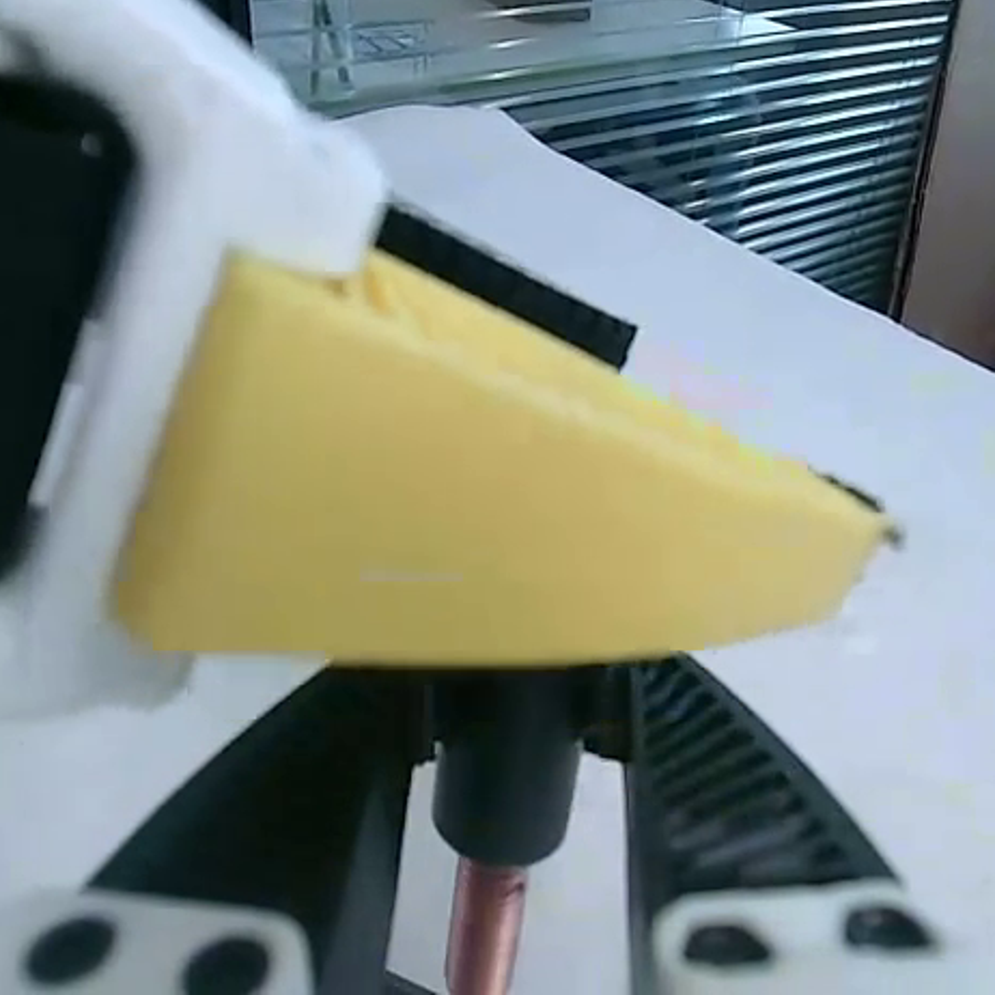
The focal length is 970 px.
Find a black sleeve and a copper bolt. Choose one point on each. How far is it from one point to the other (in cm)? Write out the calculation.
Black sleeve: at (507, 789), depth ~ 12.4 cm
Copper bolt: at (483, 933), depth ~ 14.2 cm
Difference across the image ~ 2.7 cm
Depth difference = 14.2 - 12.4 = 1.8 cm
Total distance = sqrt(difference across the image**2 + depth difference**2) = sqrt(2.7**2 + 1.8**2) = 3.2 cm
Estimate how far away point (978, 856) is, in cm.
27.2
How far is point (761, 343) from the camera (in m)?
0.49
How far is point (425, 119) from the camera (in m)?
0.73
